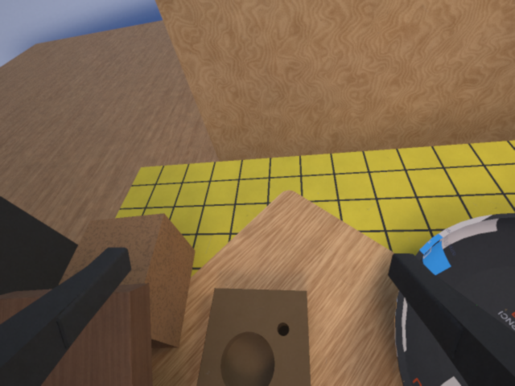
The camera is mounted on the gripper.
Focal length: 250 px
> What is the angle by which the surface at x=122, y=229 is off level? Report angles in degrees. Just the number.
0
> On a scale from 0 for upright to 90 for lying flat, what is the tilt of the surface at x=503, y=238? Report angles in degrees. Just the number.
52
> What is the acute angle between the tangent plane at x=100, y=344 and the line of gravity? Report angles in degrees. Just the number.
58
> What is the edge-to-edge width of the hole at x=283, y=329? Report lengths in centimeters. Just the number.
1
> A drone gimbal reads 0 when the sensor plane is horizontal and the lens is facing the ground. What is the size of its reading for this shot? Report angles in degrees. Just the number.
40
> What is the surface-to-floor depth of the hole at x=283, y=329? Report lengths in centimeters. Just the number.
1
